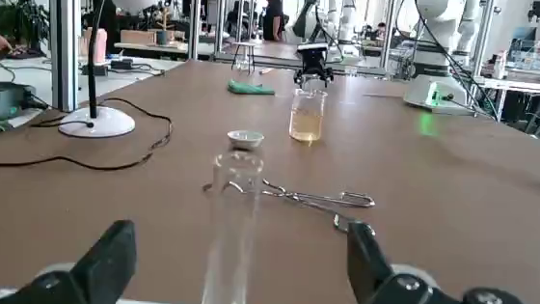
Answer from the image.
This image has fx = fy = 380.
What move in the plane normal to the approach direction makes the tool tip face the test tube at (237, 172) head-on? 0.002 meters to the left / 0.025 meters up.
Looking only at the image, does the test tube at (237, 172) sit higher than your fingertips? Yes.
